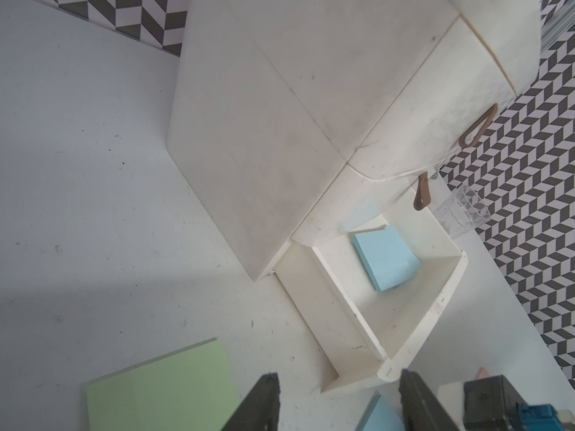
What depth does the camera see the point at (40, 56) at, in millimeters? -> 294
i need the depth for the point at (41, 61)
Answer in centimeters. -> 29.1
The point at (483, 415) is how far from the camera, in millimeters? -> 120
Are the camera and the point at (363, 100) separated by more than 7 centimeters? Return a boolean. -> true
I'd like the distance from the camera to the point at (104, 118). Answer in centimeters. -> 28.6
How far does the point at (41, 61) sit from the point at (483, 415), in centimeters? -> 44.2
